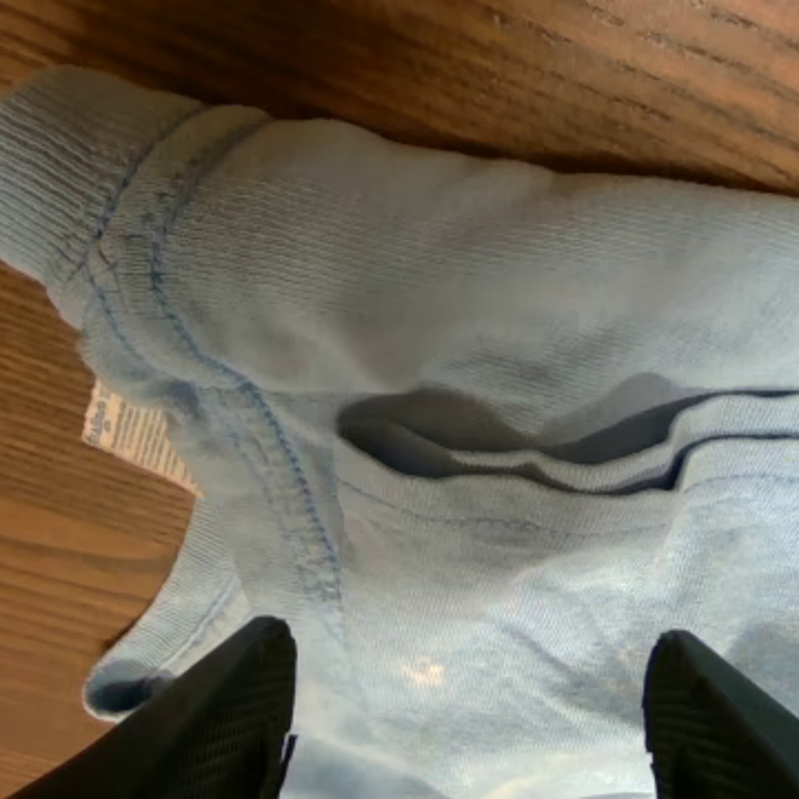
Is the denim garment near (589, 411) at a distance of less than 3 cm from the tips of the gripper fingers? nope
